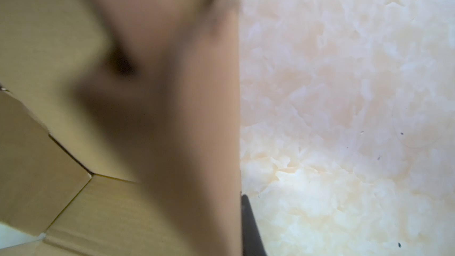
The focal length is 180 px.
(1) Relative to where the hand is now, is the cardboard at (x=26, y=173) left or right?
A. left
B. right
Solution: A
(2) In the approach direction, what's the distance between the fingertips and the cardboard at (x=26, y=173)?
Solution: 2.3 centimetres
